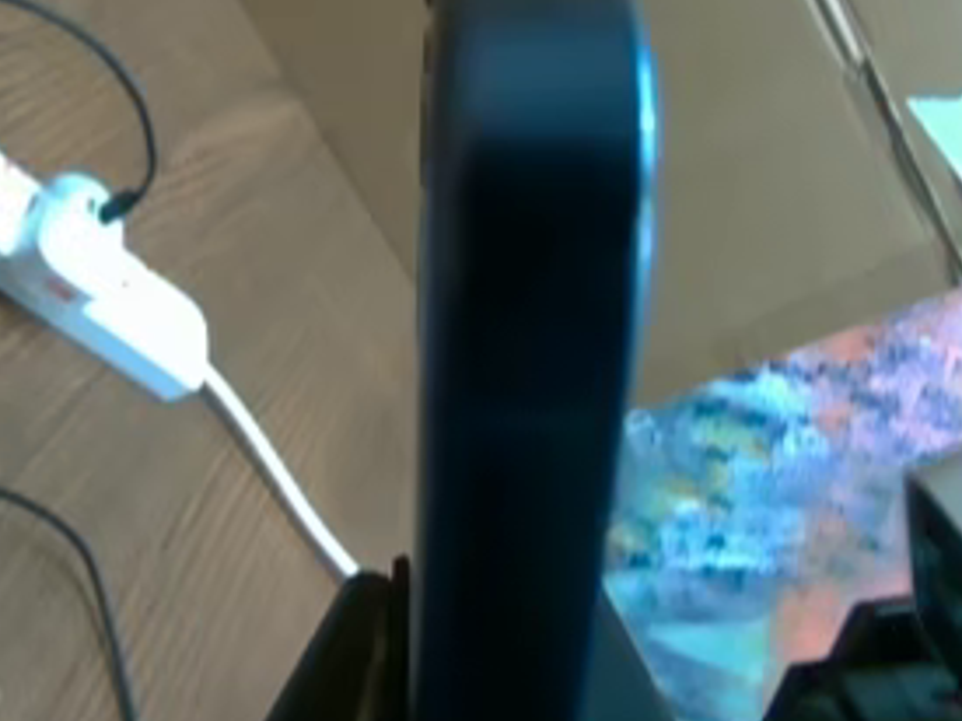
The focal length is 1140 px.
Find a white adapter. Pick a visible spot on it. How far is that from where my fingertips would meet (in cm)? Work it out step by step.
Where the fingertips would meet: pixel (418, 632), depth ≈ 9.5 cm
White adapter: pixel (26, 232), depth ≈ 58.0 cm
Forward = object depth - fingertip depth = 58.0 - 9.5 = 48.5 cm
Right of the fingertips ≈ -20.5 cm
Down from the fingertips ≈ -3.2 cm
Total distance = sqrt(forward^2 + right^2 + down^2) = sqrt(48.5^2 + (-20.5)^2 + (-3.2)^2) = 52.8 cm
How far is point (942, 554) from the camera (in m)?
0.143
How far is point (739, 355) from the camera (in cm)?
104.8
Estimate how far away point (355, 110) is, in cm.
102.6
